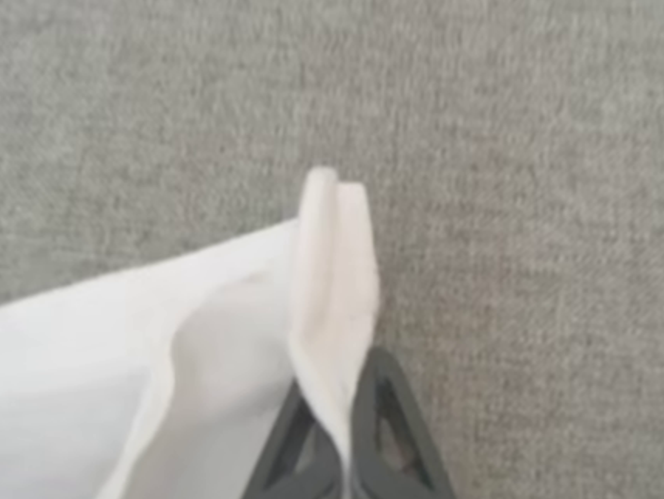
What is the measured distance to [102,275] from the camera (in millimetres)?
112

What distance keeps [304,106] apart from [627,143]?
0.051m

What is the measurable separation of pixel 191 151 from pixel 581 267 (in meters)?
0.061

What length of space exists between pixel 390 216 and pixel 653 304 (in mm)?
40

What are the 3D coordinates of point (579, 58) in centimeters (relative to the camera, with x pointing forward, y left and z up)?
(12.6, -4.0, 3.1)

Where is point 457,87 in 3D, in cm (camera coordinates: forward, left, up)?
(12.4, -2.0, 2.5)

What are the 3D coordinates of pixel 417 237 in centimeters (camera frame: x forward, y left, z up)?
(11.3, -1.3, 0.2)

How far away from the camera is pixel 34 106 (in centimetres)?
12.5

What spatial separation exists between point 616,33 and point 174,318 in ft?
0.280

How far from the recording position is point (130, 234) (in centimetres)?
11.4

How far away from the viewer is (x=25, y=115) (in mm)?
124

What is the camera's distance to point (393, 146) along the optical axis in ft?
0.392

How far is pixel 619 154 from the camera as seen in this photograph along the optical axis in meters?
0.118

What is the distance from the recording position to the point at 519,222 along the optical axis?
114 mm

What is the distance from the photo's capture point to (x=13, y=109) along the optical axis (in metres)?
0.124

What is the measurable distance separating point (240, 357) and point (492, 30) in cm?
6.8

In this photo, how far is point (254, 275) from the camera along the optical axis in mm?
112
